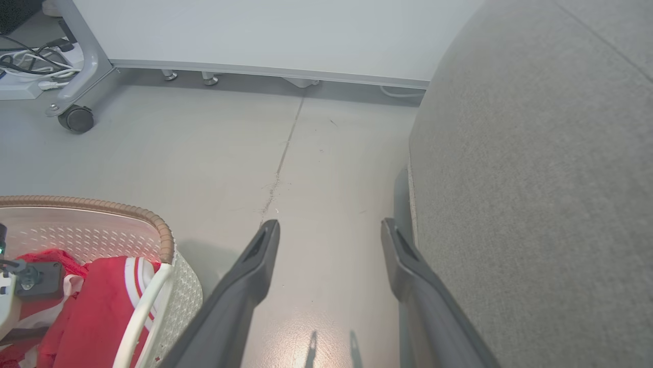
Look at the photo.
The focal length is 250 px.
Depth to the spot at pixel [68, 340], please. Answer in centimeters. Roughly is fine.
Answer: 21 centimeters
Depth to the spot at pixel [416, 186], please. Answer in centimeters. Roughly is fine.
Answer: 31 centimeters
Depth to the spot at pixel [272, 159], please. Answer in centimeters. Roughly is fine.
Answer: 53 centimeters
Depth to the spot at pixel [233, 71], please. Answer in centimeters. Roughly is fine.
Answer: 60 centimeters
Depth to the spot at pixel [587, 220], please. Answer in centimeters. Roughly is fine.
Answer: 11 centimeters
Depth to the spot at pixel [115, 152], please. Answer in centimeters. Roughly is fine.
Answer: 52 centimeters
